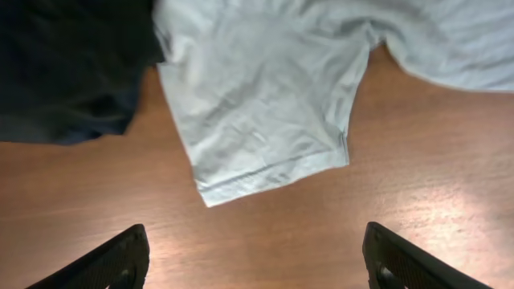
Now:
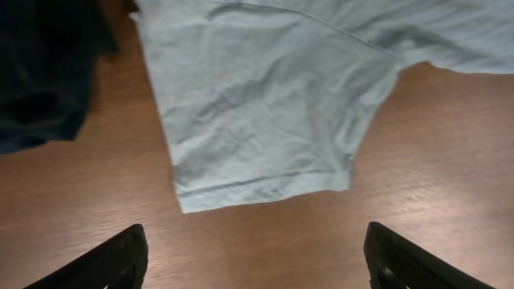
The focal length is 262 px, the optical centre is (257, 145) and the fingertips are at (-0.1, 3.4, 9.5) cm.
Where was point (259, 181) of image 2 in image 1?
[267, 169]
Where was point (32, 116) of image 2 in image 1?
[102, 111]
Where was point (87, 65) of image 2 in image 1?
[138, 74]
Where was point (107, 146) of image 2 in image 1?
[148, 142]
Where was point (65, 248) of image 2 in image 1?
[108, 232]
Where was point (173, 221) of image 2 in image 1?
[200, 210]
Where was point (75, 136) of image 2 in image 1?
[124, 131]
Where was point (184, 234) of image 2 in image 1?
[209, 222]
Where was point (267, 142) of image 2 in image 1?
[268, 133]
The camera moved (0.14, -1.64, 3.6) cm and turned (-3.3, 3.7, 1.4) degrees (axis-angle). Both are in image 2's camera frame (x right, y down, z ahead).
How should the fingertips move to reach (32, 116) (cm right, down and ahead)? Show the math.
Match in image 1: (102, 111)
Lens distortion: small
With the camera's turn undone = (102, 111) rotated by (3.3, -3.7, -1.4) degrees = (76, 98)
Disparity in x = 76 - 32 = 44 px
Pixels from centre = 76 - 257 = -181 px
Depth = (focal length · move right - pixels from centre · move ahead) / disparity = (262 · 0.14 - (-181) · 3.6) / 44 = (36.68 - (-651.6)) / 44 = 688.28 / 44 = 15.6 cm
Right of the camera ≈ -13.6 cm
Down from the camera ≈ -1.7 cm
Offset = (right, down, depth) - fingertips = (-13.6, -1.7, 15.6) - (-0.1, 3.4, 9.5) = (-13.5, -5.1, 6.1) cm
Between the fingers? no
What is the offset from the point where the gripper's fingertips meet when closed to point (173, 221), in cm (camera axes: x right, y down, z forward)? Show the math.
Match in image 1: (200, 210)
Lens distortion: small
With the camera's turn undone = (200, 210) rotated by (3.3, -3.7, -1.4) degrees = (184, 197)
Disparity in y = 197 - 221 = -24 px
Pixels from centre = 197 - 145 = 52 px
Depth = (focal length · move down - pixels from centre · move ahead) / disparity = (262 · (-1.64) - 52 · 3.6) / (-24) = (-429.68 - 187.2) / (-24) = -616.88 / (-24) = 25.7 cm
Right of the camera = (x - centre x) · depth / focal length = (173 - 257) · 25.7 / 262 = -8.2 cm
Down from the camera = (y - centre y) · depth / focal length = (221 - 145) · 25.7 / 262 = 7.5 cm
Offset = (right, down, depth) - fingertips = (-8.2, 7.5, 25.7) - (-0.1, 3.4, 9.5) = (-8.1, 4.1, 16.2) cm
Between the fingers? no
